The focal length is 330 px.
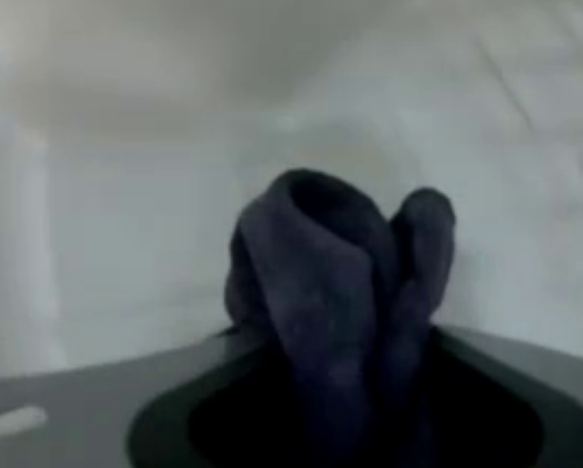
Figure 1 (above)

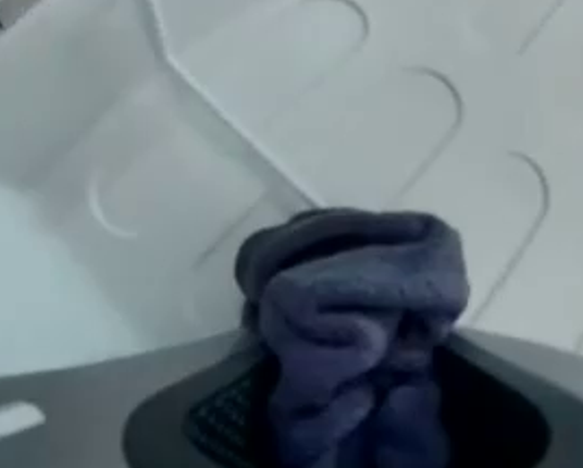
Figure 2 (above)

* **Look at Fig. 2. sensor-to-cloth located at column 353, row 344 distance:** 85 millimetres
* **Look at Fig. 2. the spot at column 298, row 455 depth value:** 96 millimetres
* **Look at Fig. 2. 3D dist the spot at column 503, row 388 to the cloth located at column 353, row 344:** 39 millimetres
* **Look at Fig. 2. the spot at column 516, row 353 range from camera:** 76 millimetres
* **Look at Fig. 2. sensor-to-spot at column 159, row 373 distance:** 82 millimetres
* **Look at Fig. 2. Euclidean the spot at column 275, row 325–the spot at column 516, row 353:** 67 millimetres
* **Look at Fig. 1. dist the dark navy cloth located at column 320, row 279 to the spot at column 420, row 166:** 81 millimetres
